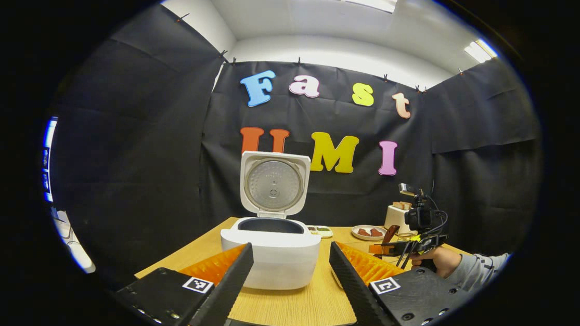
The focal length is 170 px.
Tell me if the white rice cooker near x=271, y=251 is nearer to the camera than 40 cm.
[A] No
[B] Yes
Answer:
B
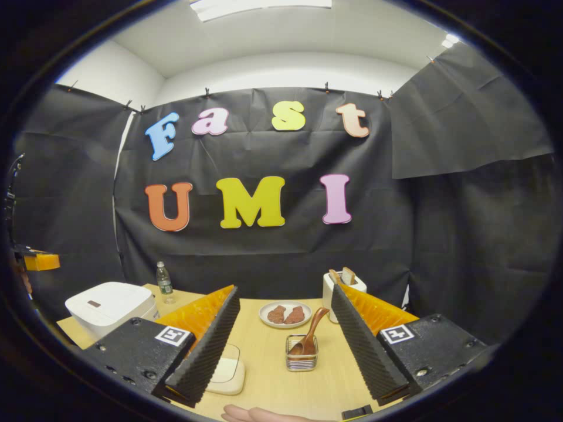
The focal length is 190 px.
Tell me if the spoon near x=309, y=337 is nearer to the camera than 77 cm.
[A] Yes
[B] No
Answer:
A
